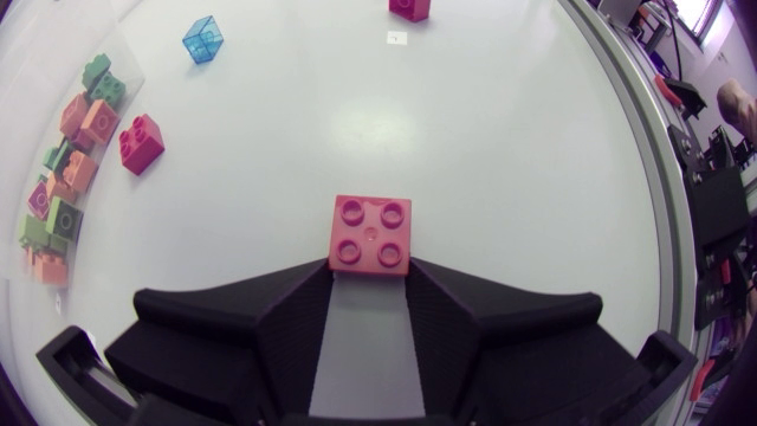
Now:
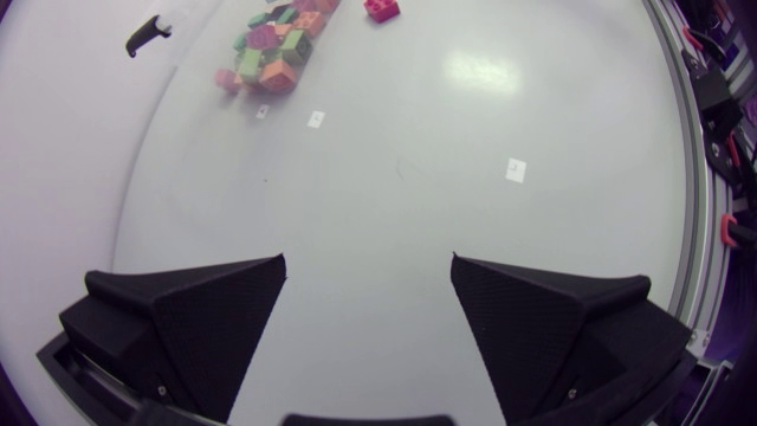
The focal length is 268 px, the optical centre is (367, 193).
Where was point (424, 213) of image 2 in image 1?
out of view
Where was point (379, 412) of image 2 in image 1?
out of view
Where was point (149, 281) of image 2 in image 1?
on the gripper
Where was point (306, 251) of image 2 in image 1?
out of view
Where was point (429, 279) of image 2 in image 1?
out of view
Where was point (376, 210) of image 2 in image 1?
out of view
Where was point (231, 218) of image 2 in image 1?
out of view
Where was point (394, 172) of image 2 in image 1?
out of view
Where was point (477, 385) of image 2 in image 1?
out of view
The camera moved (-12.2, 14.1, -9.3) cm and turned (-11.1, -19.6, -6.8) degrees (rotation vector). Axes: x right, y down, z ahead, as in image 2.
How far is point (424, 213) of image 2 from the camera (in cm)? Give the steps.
Same point in image 1: out of view, so can't triangulate
Estimated depth ≈ 21.4 cm
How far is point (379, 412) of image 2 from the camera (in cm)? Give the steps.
Same point in image 1: out of view, so can't triangulate
Estimated depth ≈ 18.3 cm
